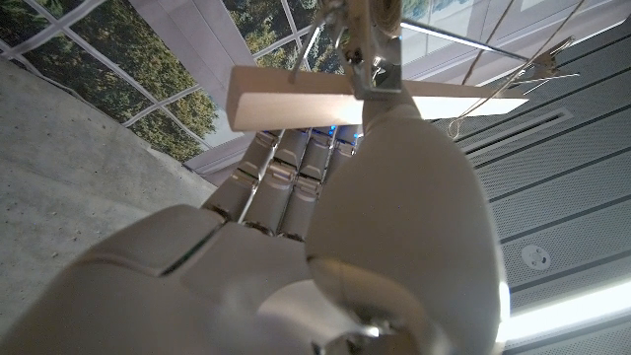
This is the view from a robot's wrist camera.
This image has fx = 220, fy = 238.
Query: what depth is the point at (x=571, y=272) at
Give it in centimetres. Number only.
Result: 102.3
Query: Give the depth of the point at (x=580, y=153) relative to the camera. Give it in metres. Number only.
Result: 1.167
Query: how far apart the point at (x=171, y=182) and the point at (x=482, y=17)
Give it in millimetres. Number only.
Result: 1085
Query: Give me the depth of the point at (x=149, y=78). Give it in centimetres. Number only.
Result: 52.3
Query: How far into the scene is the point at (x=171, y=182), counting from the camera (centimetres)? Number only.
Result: 79.3
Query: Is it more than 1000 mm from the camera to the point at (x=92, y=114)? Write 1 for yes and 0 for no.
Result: 0
